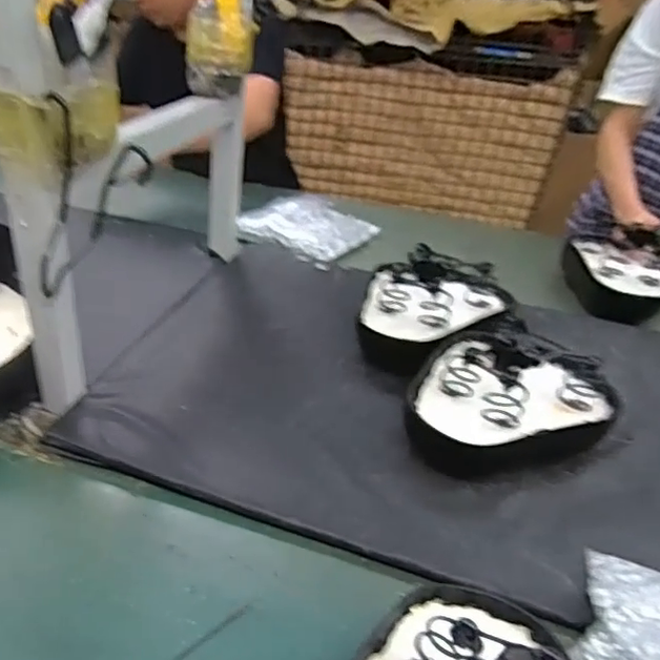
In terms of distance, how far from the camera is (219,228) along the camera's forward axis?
1.148m

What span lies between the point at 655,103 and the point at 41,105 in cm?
124.4

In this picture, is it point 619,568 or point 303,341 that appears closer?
point 619,568

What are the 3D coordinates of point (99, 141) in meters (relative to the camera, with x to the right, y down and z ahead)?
(-0.246, -0.189, 0.651)

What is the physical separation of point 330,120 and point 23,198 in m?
1.842

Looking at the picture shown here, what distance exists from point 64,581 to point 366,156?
2101 millimetres

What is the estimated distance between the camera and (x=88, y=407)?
0.736m

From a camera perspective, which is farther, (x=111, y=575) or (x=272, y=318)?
(x=272, y=318)

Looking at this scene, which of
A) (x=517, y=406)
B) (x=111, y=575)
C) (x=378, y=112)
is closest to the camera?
(x=111, y=575)

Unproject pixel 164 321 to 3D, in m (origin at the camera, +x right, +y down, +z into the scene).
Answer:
(-0.273, -0.008, 0.968)

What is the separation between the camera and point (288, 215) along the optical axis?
51.48 inches

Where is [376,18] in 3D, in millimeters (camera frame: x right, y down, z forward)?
(108, -919, 2171)

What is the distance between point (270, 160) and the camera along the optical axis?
1690 mm

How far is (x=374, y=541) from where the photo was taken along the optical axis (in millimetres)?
621

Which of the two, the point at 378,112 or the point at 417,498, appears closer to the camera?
the point at 417,498

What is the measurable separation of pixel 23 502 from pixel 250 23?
757mm

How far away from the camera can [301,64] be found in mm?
2241

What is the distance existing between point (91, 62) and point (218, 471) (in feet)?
1.428

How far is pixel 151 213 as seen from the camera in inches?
56.89

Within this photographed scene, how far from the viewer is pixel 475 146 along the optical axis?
2.384 metres

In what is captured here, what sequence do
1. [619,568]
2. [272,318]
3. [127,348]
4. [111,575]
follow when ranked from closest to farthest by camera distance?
[111,575] → [619,568] → [127,348] → [272,318]

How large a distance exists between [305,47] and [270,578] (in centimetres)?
202.1

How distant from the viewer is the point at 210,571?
0.573m
